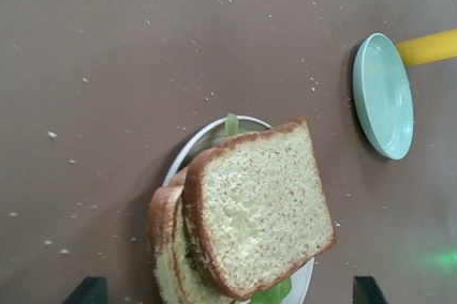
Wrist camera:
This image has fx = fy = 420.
How close are the fingertips to the slice at (258,217), distance-wise?
(1) 6.6 cm
(2) 13.5 cm
Answer: 2
